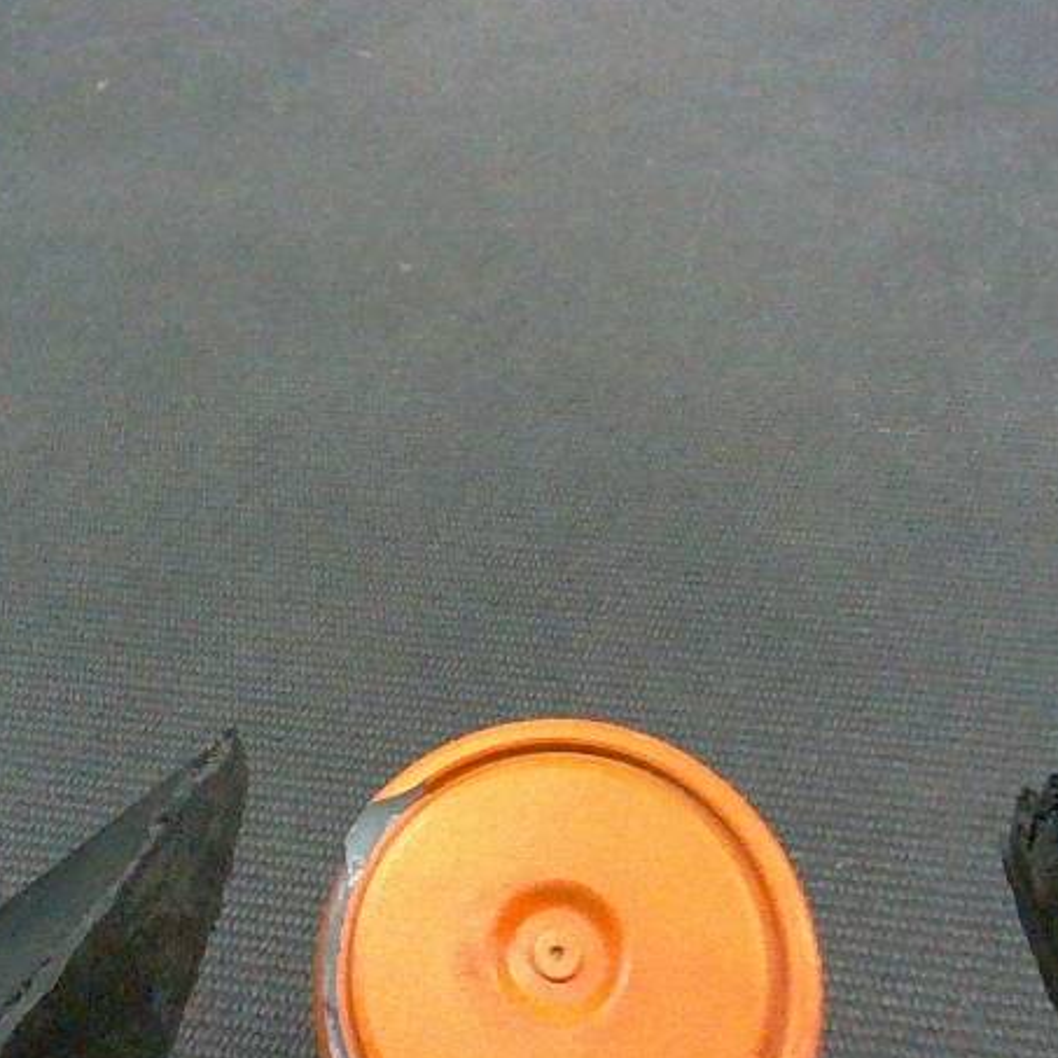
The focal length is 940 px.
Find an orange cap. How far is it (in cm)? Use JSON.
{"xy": [568, 919], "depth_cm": 8.3}
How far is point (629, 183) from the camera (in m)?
0.311
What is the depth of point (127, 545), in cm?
21.6
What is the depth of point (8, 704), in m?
0.191
